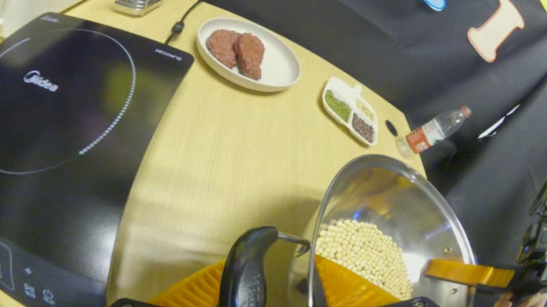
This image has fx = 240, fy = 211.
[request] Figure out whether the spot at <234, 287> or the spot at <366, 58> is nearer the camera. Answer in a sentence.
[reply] The spot at <234, 287> is closer.
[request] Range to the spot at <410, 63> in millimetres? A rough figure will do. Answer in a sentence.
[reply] The depth is 585 millimeters.
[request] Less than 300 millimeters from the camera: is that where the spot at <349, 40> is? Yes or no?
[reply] No.
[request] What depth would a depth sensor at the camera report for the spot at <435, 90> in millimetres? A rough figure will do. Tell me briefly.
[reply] Maybe 665 millimeters.
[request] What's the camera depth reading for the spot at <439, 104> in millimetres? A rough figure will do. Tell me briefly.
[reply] Estimated at 723 millimeters.
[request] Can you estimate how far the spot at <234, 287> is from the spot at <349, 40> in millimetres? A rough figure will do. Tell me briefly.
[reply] About 657 millimeters apart.
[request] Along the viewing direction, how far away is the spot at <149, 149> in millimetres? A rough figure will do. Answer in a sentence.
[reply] It's about 214 millimeters away.
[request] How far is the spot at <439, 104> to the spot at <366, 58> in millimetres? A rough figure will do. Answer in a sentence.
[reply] I'd say 404 millimeters.
